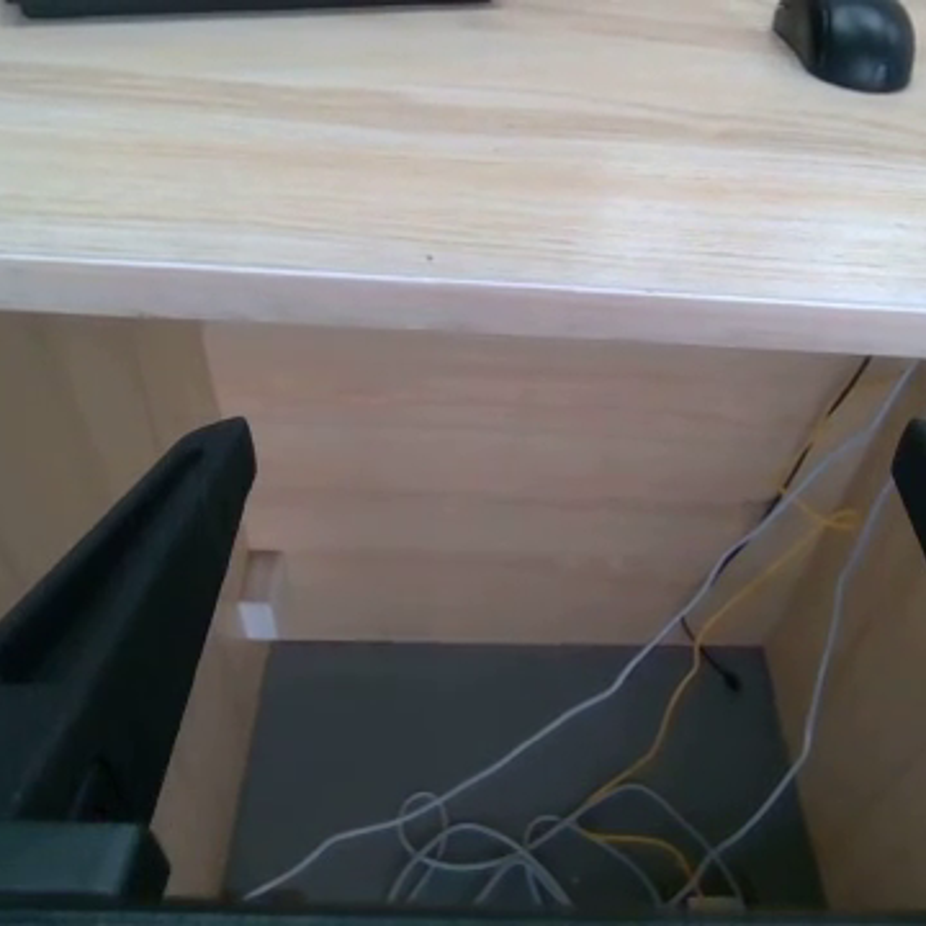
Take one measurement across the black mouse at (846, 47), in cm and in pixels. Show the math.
Actual size ≈ 5.5 cm
Edge pixels: (788, 47), (914, 47)
Apparent size = 914 − 788 = 126 px
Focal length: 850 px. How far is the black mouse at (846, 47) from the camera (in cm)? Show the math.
Depth = focal length × actual size ÷ apparent size = 850 × 5.5 ÷ 126 = 37.1 cm
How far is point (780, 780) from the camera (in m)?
1.12
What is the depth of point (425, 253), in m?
0.26
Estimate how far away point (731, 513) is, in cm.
103.4
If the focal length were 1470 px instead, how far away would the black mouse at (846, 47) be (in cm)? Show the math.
Depth = focal length × actual size ÷ apparent size = 1470 × 5.5 ÷ 126 = 64.2 cm
